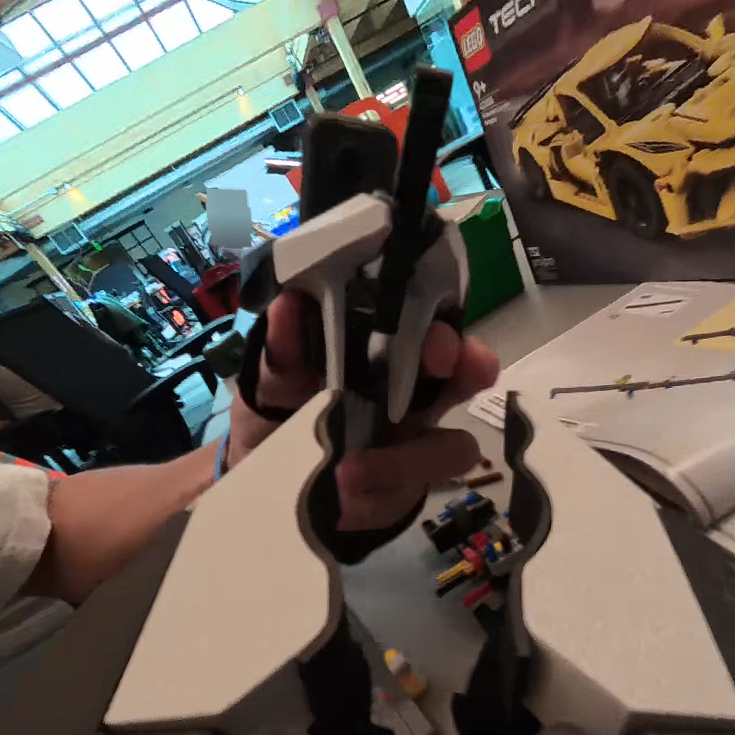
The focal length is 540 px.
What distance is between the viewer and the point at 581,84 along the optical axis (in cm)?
43.9

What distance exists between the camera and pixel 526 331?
0.519m

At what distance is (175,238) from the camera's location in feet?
13.219

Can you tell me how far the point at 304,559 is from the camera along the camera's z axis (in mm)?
81

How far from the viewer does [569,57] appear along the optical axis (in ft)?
1.441

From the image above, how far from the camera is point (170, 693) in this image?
0.062m

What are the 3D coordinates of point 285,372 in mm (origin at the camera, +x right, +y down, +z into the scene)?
(-28, 4, 201)

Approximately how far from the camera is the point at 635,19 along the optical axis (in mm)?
379

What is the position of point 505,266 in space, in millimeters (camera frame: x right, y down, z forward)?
(157, -105, 609)

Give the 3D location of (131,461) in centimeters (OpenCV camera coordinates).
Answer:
(-55.5, 24.5, 135.4)

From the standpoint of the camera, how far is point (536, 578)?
0.073 metres

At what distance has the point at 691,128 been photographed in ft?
1.225
